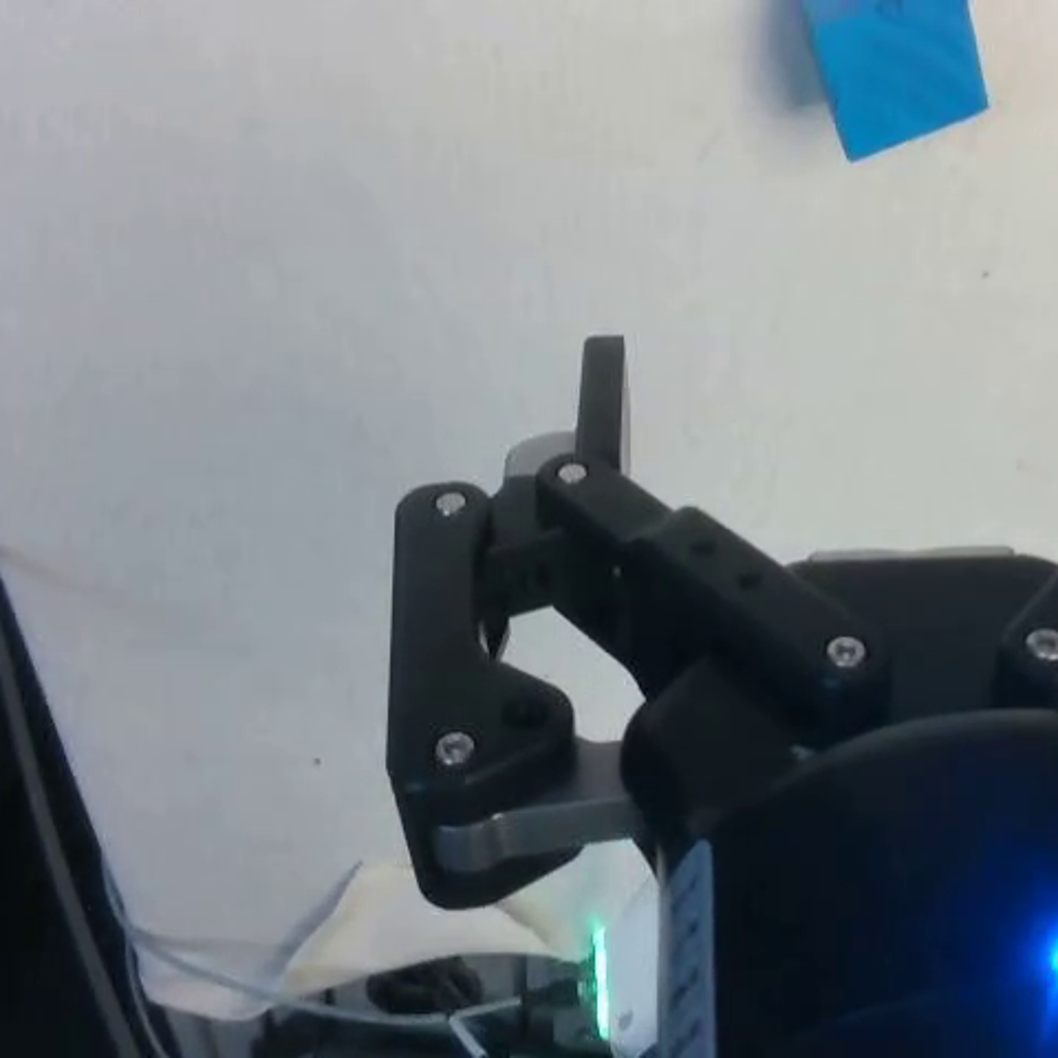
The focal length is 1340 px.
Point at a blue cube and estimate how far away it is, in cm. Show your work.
Pixel: (898, 76)
Opposite edges: (820, 82), (977, 48)
Apparent span = √((977 − 820)² + (82 − 48)²) = 161 px
Real span ≈ 5.0 cm
Distance from the camera = focal length × real span ÷ apparent span = 1340 × 5.0 ÷ 161 = 41.6 cm
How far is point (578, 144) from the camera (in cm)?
49.5
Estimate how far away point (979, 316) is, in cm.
55.5
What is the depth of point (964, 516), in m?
0.625
